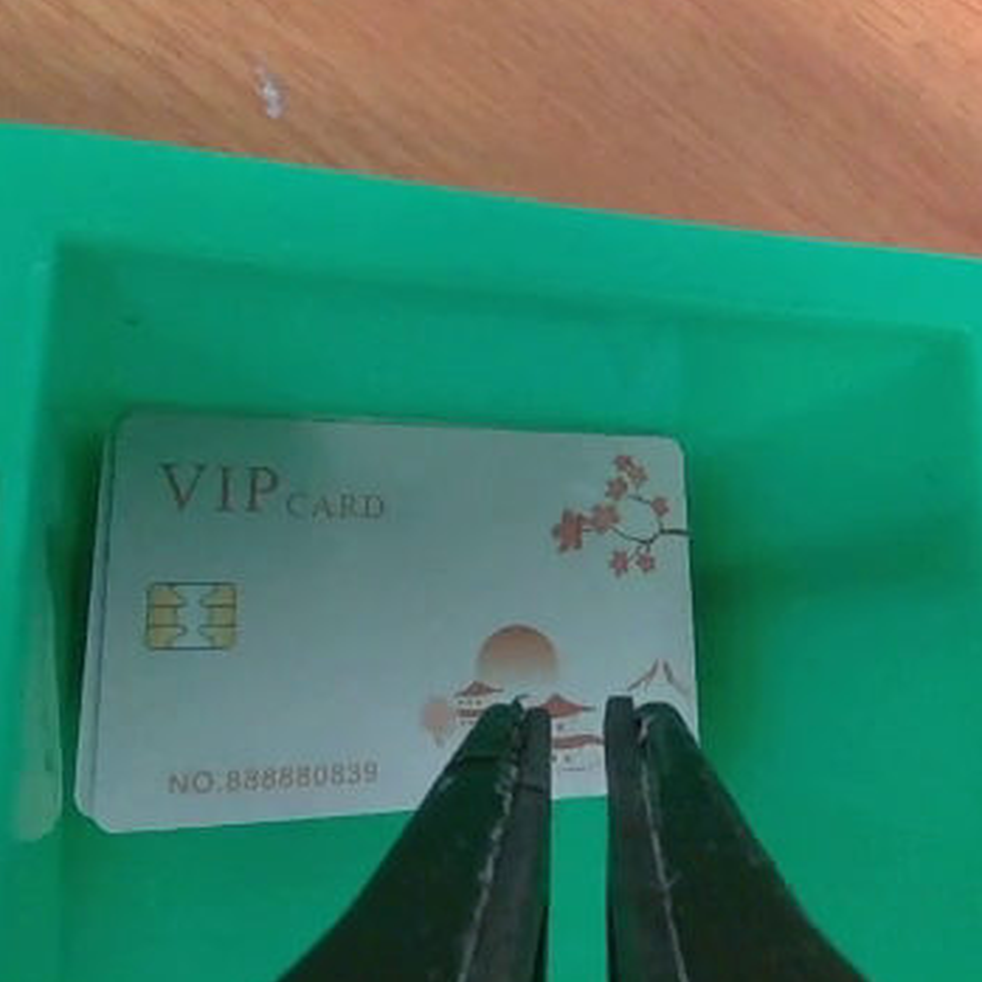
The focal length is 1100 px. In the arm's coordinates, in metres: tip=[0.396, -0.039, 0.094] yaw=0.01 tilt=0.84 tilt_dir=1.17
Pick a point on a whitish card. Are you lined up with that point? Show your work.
Whitish card: pixel (330, 592)
Going straight down, the gripper lands at: (398, 747)
Gap right in the picture ≈ -0.011 m
Gap up in the picture ≈ 0.021 m
Picture right, in the arm's axes = (cos(yaw), sin(yaw)) = (cos(0.01), sin(0.01)) = (1.000, 0.010)
Picture up, in the arm's axes = (-sin(yaw), cos(yaw)) = (-0.010, 1.000)
Move = gap right * picture right + gap up * picture up = -0.011 * (1.000, 0.010) + 0.021 * (-0.010, 1.000) = (-0.011, 0.021) m
Goal = tip + move = (0.396, -0.039) + (-0.011, 0.021) = (0.385, -0.018) m
Length of the move = sqrt((-0.011)^2 + 0.021^2) = 0.024 m
Lined up (within 0.02 m)? 0.024 >= 0.02, so no
